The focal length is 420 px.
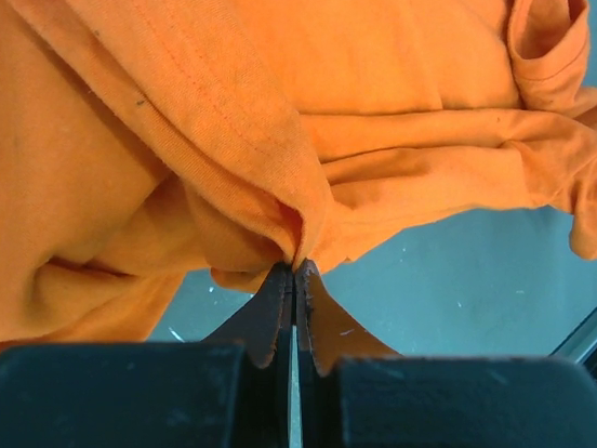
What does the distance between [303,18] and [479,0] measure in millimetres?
127

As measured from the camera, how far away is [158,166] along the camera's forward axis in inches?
5.19

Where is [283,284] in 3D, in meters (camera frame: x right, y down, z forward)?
(-0.004, 0.017, 0.118)

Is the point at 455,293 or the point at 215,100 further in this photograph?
the point at 455,293

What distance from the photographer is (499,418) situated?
0.031 metres

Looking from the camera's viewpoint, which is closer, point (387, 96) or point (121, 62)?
point (121, 62)

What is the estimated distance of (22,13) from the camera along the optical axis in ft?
0.345

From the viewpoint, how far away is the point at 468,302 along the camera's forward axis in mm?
303

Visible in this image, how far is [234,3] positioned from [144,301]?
12.1 cm

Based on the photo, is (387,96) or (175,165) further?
(387,96)

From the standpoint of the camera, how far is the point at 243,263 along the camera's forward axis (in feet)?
0.459

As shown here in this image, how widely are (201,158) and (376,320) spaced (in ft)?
0.557

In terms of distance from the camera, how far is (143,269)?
14.9cm

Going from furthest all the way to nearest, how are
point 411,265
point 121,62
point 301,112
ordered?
point 411,265
point 301,112
point 121,62

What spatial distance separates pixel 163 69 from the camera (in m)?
0.109

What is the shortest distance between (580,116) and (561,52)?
0.061 metres

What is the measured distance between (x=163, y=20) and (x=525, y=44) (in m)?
0.248

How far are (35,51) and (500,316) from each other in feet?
1.113

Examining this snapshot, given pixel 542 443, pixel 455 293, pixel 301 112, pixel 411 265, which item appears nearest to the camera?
pixel 542 443

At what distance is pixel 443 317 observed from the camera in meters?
0.290

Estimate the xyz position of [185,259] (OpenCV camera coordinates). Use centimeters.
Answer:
(-4.2, 1.3, 15.7)

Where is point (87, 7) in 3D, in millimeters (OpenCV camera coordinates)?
(-52, -53, 101)

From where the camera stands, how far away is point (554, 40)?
0.853 ft
